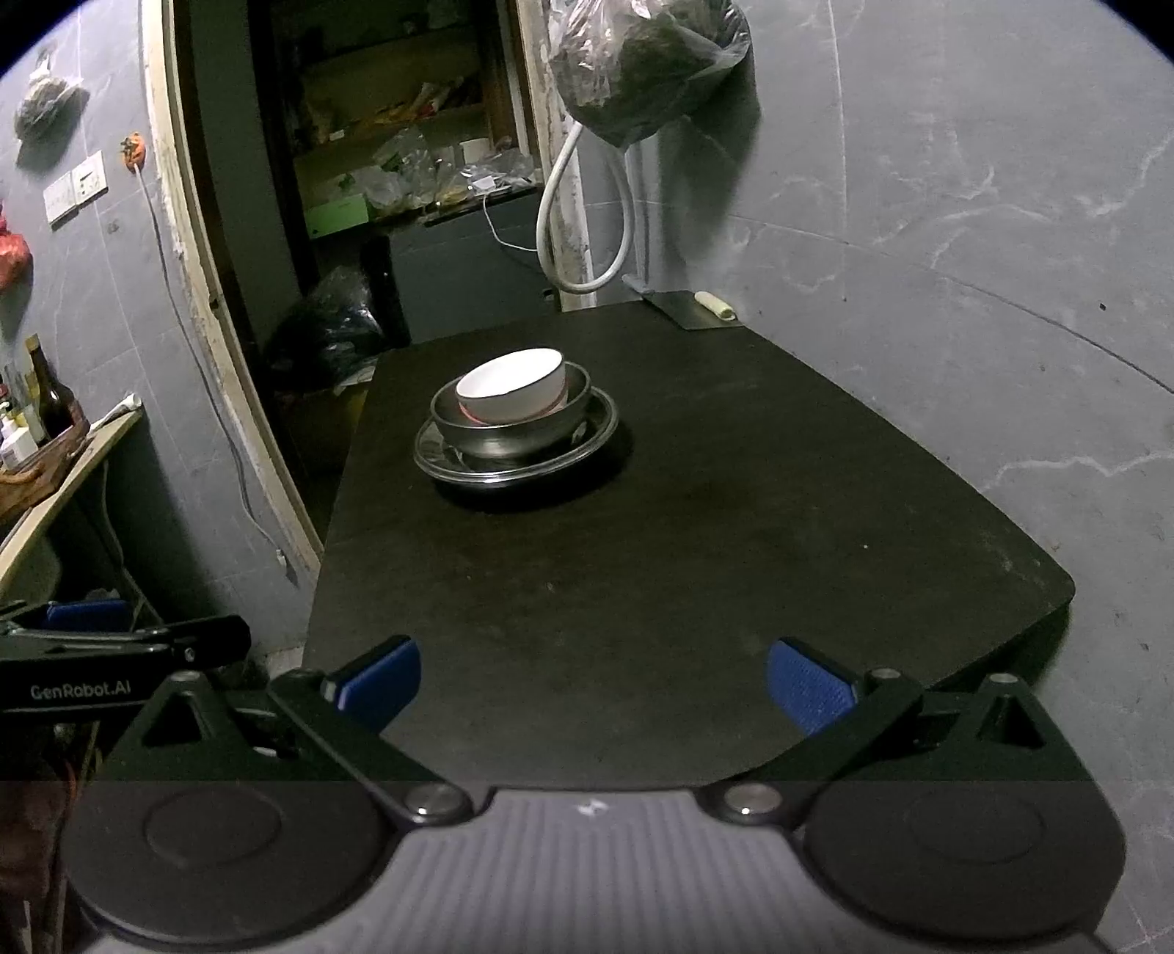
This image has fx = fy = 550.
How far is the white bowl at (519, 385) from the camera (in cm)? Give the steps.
Real span: about 8.2 cm
Edge pixels: (459, 403), (565, 372)
Apparent span = sqrt((565 - 459)^2 + (403 - 372)^2) = 110 px
Distance from the camera = focal length * real span / apparent span = 550 * 8.2 / 110 = 41.0 cm
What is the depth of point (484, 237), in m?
1.19
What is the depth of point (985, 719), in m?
0.06
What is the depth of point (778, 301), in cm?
56.2
